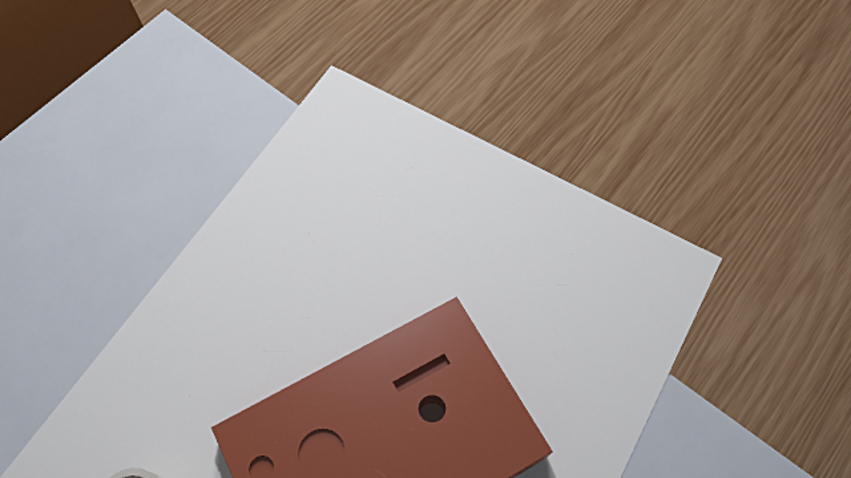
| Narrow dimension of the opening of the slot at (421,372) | 9 mm |
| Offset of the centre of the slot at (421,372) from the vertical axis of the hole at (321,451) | 86 mm |
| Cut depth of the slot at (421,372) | 6 mm |
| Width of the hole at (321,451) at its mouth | 31 mm |
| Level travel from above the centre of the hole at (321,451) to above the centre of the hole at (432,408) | 79 mm |
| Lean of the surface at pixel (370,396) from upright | 90° |
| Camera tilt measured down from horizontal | 65° |
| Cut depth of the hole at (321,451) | 3 mm |
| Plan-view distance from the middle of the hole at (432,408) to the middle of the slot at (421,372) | 26 mm |
